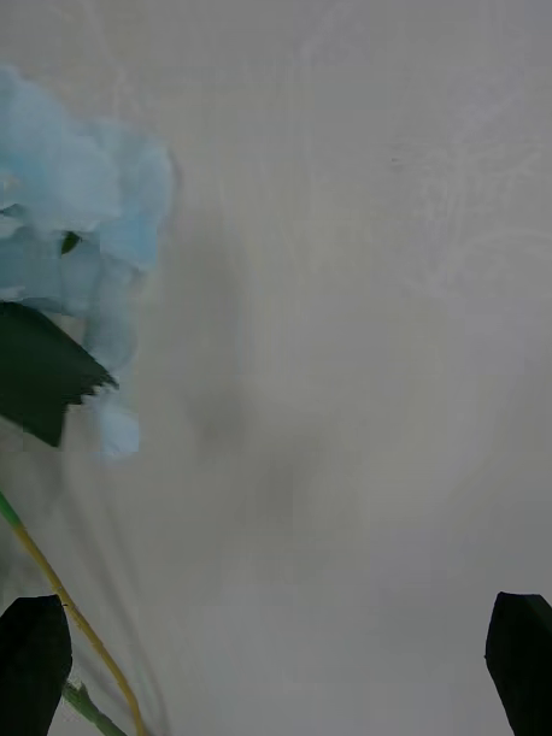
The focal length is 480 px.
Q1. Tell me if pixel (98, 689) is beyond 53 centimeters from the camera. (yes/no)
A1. No

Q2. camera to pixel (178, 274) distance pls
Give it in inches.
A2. 6.7 inches or so.

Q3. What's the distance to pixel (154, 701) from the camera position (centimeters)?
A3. 22.1 centimeters, roughly.

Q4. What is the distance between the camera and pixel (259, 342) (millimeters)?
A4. 175 millimeters from the camera.

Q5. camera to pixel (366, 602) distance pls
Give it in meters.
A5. It's roughly 0.203 meters from the lens.

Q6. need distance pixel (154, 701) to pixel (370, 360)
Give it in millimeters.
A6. 193 millimeters

